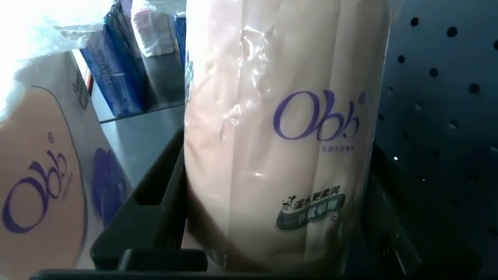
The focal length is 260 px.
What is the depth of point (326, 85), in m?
0.071
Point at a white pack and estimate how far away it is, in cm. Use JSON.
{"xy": [285, 54], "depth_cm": 6.8}
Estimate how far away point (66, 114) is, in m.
0.138
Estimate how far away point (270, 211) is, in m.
0.078
